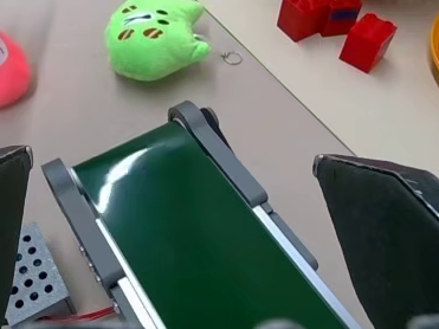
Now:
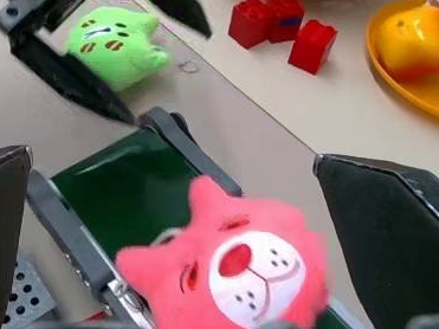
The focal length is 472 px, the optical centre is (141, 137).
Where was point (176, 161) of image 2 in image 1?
[201, 159]
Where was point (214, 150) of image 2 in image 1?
[249, 148]
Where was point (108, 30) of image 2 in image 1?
[148, 17]
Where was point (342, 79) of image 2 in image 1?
[399, 80]
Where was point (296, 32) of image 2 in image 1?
[350, 26]
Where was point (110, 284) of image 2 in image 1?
[120, 281]
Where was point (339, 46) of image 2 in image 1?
[398, 44]
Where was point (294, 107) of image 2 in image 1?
[340, 107]
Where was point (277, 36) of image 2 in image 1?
[329, 29]
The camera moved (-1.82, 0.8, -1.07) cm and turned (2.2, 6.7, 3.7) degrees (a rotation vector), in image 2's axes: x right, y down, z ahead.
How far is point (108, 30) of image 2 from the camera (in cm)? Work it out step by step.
Same point in image 1: (148, 17)
Lens distortion: small
Corrected for the turn = (148, 17) rotated by (-2.2, -6.7, -3.7) degrees = (86, 37)
Disparity in x = 86 - 108 = -22 px
Pixels from centre = 86 - 141 = -55 px
Depth = (focal length * move right - pixels from centre * move ahead) / disparity = (472 * (-1.82) - (-55) * (-1.07)) / (-22) = (-859.04 - 58.85) / (-22) = -917.89 / (-22) = 41.7 cm
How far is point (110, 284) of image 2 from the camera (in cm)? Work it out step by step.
Same point in image 1: (120, 281)
Lens distortion: small
Corrected for the turn = (120, 281) rotated by (-2.2, -6.7, -3.7) degrees = (74, 306)
Disparity in x = 74 - 110 = -36 px
Pixels from centre = 74 - 141 = -67 px
Depth = (focal length * move right - pixels from centre * move ahead) / disparity = (472 * (-1.82) - (-67) * (-1.07)) / (-36) = (-859.04 - 71.69) / (-36) = -930.73 / (-36) = 25.9 cm
